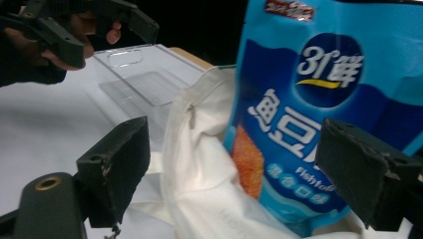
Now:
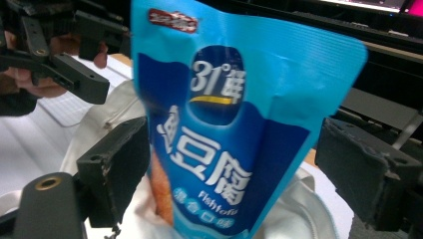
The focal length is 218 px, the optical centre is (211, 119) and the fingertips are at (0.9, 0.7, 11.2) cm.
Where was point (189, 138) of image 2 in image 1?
[291, 118]
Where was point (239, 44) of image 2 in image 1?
[356, 31]
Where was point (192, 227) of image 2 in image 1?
[282, 201]
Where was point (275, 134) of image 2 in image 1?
[396, 116]
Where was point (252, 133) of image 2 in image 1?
[366, 114]
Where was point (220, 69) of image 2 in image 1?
[330, 55]
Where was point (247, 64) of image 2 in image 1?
[366, 49]
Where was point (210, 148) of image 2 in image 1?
[310, 129]
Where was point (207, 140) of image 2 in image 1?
[308, 121]
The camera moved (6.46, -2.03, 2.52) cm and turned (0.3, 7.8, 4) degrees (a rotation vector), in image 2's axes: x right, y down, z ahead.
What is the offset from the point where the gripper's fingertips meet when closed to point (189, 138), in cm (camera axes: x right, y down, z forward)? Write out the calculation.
In image 1: (291, 118)
Lens distortion: small
Corrected for the turn = (291, 118) rotated by (-0.3, -7.8, -4) degrees = (259, 115)
Disparity in x = 259 - 189 = 70 px
Pixels from centre = 259 - 211 = 48 px
Depth = (focal length × move right - pixels from centre × move ahead) / disparity = (218 × 6.46 - 48 × 2.52) / 70 = (1408.28 - 120.96) / 70 = 1287.32 / 70 = 18.4 cm
Right of the camera = (x - centre x) × depth / focal length = (189 - 211) × 18.4 / 218 = -1.9 cm
Down from the camera = (y - centre y) × depth / focal length = (138 - 119) × 18.4 / 218 = 1.6 cm
Offset = (right, down, depth) - fingertips = (-1.9, 1.6, 18.4) - (0.9, 0.7, 11.2) = (-2.8, 0.9, 7.2) cm
If I closed now, would that point be between the fingertips? no
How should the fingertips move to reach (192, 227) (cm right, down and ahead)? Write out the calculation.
In image 1: (282, 201)
Lens distortion: small
Corrected for the turn = (282, 201) rotated by (-0.3, -7.8, -4) degrees = (256, 195)
Disparity in x = 256 - 192 = 64 px
Pixels from centre = 256 - 211 = 45 px
Depth = (focal length × move right - pixels from centre × move ahead) / disparity = (218 × 6.46 - 45 × 2.52) / 64 = (1408.28 - 113.4) / 64 = 1294.88 / 64 = 20.2 cm
Right of the camera = (x - centre x) × depth / focal length = (192 - 211) × 20.2 / 218 = -1.8 cm
Down from the camera = (y - centre y) × depth / focal length = (227 - 119) × 20.2 / 218 = 10.0 cm
Offset = (right, down, depth) - fingertips = (-1.8, 10.0, 20.2) - (0.9, 0.7, 11.2) = (-2.7, 9.3, 9.0) cm
If I closed now, would that point be between the fingertips? no
